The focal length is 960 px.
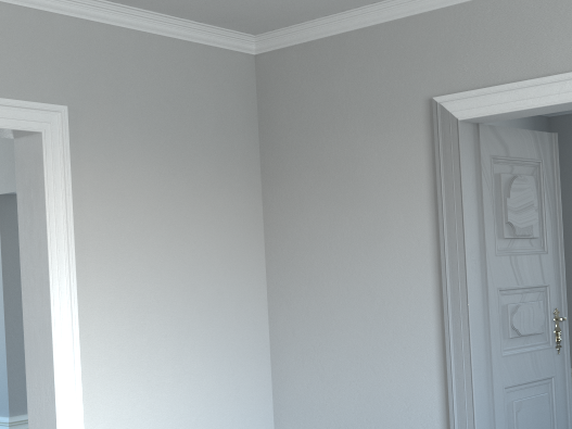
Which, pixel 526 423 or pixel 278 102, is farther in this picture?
pixel 278 102

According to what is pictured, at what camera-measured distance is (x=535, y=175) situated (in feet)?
17.6

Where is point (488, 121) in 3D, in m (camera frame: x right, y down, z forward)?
(1.03, -0.47, 4.93)

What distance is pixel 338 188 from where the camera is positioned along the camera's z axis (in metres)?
5.35

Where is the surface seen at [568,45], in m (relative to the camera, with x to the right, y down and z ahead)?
(1.31, -0.78, 4.51)

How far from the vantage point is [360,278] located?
5245 millimetres

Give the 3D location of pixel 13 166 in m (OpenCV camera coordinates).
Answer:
(-2.07, -0.36, 7.33)

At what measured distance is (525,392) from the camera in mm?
5130

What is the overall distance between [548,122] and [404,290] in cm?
436

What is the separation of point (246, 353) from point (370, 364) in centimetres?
75

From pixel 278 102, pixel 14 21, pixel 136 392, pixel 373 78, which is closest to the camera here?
pixel 14 21

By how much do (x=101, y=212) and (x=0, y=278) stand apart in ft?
9.83

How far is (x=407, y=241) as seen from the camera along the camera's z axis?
5.06 m

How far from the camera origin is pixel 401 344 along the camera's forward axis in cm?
507

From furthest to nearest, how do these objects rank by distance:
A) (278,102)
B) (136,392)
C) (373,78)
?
1. (278,102)
2. (373,78)
3. (136,392)

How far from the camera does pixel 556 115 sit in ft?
28.9

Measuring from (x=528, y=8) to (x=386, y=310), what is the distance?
169 cm

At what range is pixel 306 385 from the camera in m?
5.48

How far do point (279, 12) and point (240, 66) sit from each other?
1.85ft

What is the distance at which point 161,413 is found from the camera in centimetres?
496

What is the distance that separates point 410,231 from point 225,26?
5.10 ft

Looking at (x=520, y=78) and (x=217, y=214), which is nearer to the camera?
(x=520, y=78)

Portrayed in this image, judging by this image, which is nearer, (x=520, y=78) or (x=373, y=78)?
(x=520, y=78)
